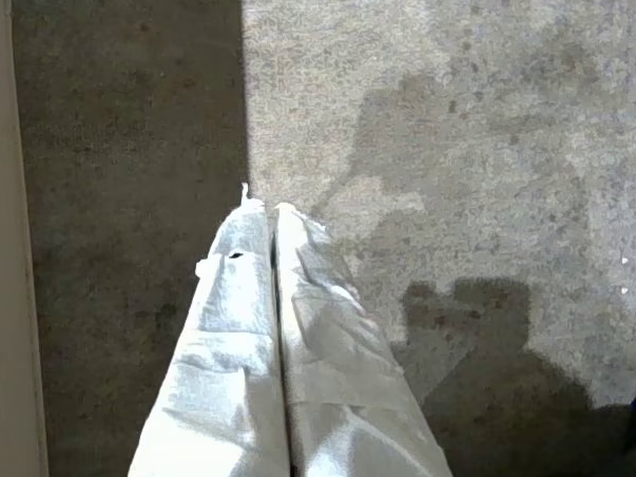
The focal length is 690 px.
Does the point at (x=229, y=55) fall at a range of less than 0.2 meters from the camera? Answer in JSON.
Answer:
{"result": false}
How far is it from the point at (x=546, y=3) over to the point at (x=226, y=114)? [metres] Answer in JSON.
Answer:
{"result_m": 0.245}
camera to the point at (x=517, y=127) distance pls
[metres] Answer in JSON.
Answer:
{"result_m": 0.539}
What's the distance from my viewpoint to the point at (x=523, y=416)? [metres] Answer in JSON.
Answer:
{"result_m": 0.564}
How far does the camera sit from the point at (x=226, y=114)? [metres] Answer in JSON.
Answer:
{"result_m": 0.514}
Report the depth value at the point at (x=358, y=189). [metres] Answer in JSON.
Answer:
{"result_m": 0.531}
